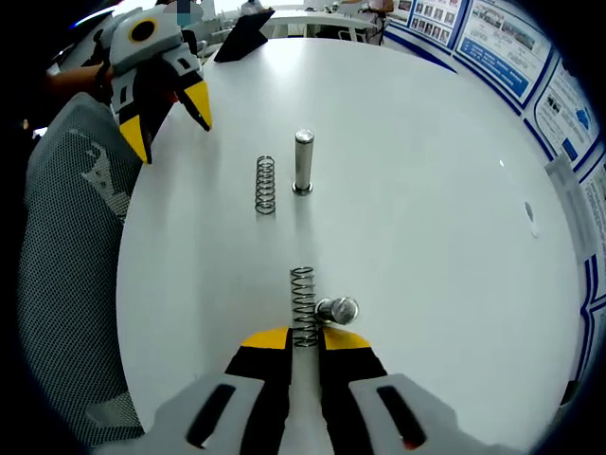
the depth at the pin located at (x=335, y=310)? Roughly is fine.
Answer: About 0.08 m.
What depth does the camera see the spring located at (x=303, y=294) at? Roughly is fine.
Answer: Roughly 0.13 m.
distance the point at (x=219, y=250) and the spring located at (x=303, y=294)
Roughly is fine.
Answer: Estimated: 0.07 m.
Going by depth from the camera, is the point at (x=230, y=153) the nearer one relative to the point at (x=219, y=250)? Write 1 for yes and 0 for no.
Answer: 0
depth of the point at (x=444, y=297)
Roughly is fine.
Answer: 0.13 m, roughly.
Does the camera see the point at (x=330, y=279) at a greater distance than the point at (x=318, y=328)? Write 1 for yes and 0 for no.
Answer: 1
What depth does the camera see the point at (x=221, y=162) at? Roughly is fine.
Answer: I'd say 0.18 m.
